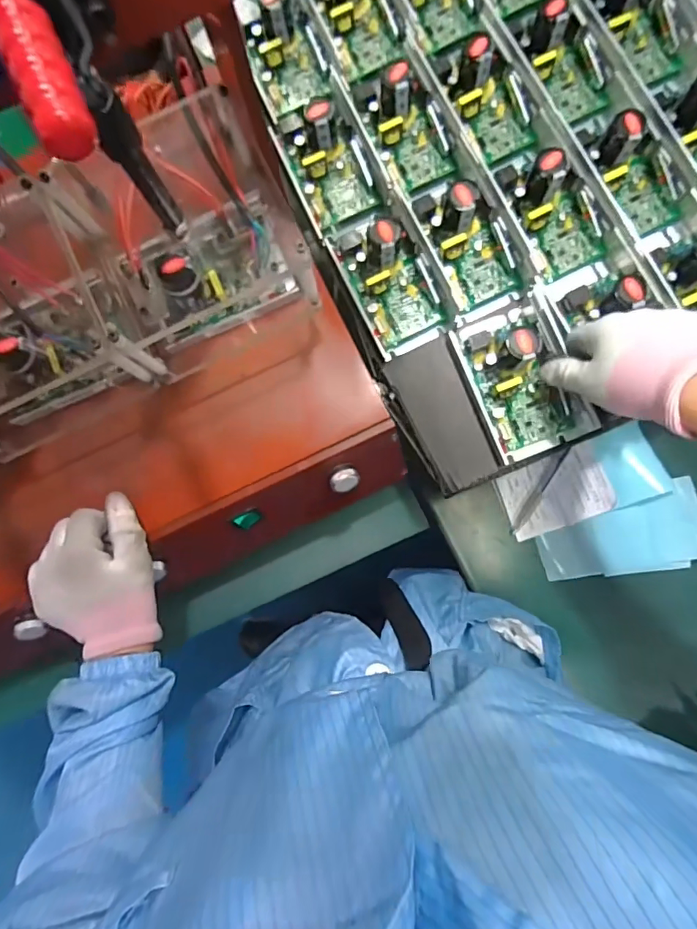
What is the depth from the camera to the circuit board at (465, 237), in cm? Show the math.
Edges: (442, 182), (495, 298)
True size parallel to the image plane ≈ 11.3 cm
Size in the image = √((495 - 442)² + (298 - 182)²) = 128 px
Focal length ≈ 490 px
Distance = focal length × true size / size in the image = 490 × 11.3 / 128 = 43.3 cm
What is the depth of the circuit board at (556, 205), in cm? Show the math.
Edges: (523, 151), (581, 268)
True size parallel to the image plane ≈ 11.6 cm
Size in the image = √((581 - 523)² + (268 - 151)²) = 131 px
Distance = focal length × true size / size in the image = 490 × 11.6 / 131 = 43.4 cm
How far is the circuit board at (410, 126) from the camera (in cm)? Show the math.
Edges: (384, 66), (448, 178)
True size parallel to the image plane ≈ 11.8 cm
Size in the image = √((448 - 384)² + (178 - 66)²) = 129 px
Distance = focal length × true size / size in the image = 490 × 11.8 / 129 = 44.8 cm
